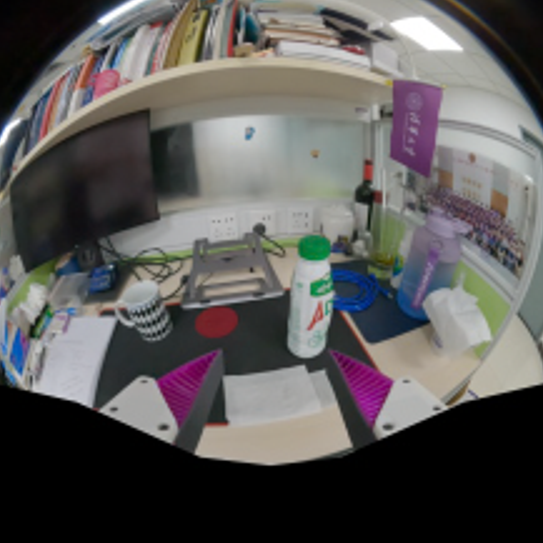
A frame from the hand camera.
Question: how far apart the spot at [429, 316] and the dark bottle @ [369, 208]
Tell me briefly.
Answer: They're about 39 cm apart.

Question: What distance separates the black mat @ [241, 364] from the camera? Tell me briefly.
Answer: About 34 cm from the camera.

Question: Range to the dark bottle @ [369, 208]? Tell me briefly.
Answer: The camera is 59 cm from the dark bottle @ [369, 208].

Question: How far back from the lens is the dark mug @ [148, 306]? Tell me briefly.
Answer: Somewhere near 34 cm.

Question: Which has the larger depth value, the spot at [309, 344] or the red coaster-like disc @ [218, 321]? Tell me briefly.
Answer: the red coaster-like disc @ [218, 321]

Question: Estimate how far the black mat @ [241, 364] lies from the dark mug @ [148, 306] in the physical scene. Tell me briefly.
Answer: They're about 19 cm apart.

Question: Judging by depth only, is the spot at [406, 289] nearer to the viewer than the spot at [173, 211]? Reply YES or NO.
Answer: YES

